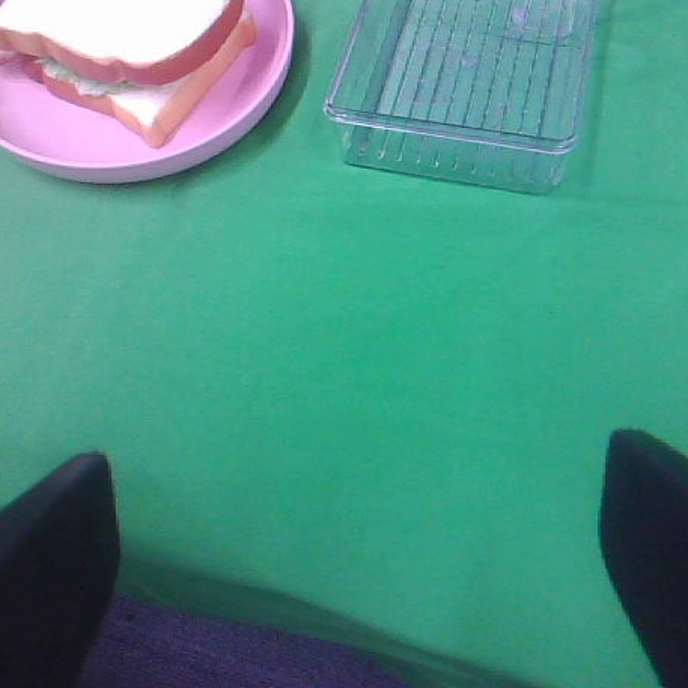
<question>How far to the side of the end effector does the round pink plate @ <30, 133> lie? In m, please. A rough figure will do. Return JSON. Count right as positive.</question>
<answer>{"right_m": -0.17}</answer>
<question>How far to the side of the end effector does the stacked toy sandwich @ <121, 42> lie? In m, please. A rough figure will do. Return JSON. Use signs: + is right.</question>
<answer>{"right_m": -0.12}</answer>
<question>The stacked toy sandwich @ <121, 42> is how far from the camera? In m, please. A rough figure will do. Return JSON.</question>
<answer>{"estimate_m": 0.44}</answer>
